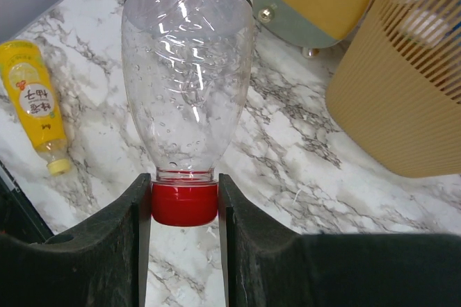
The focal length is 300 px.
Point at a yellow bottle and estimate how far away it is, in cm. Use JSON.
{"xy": [17, 53], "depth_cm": 45.2}
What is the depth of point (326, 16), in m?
0.371
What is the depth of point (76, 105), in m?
0.498
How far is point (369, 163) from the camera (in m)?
0.439
